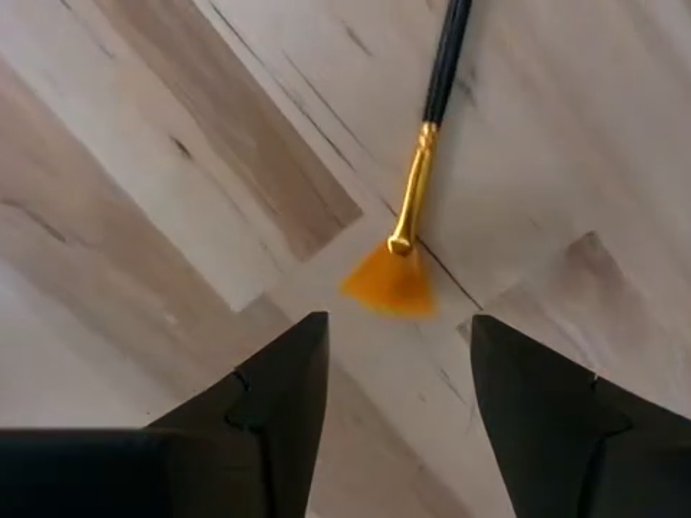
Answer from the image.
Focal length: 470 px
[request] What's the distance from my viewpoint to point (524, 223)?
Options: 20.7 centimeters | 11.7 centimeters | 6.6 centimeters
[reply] 11.7 centimeters
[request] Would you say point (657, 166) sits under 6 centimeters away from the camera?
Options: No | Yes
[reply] No
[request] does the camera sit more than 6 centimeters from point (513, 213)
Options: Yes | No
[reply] Yes
